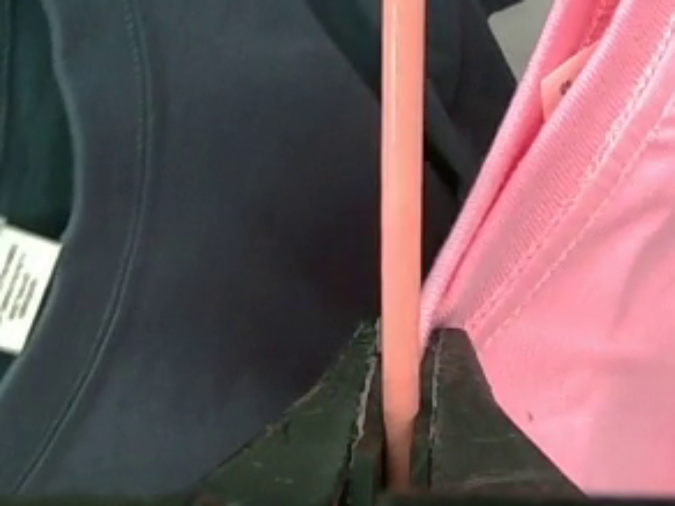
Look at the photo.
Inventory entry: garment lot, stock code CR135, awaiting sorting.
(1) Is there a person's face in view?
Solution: No, there is no face in view.
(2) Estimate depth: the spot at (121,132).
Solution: 22.1 cm.
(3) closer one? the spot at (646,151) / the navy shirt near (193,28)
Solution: The spot at (646,151).
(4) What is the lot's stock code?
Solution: CR135
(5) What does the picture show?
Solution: A close-up of a dark navy garment and a pink garment, with a thin salmon-pink rod held between dark gripper fingers in front of them.
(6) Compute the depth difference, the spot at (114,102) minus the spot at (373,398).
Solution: 10.8 cm.
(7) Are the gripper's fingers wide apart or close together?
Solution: The gripper's fingers are close together around the rod.
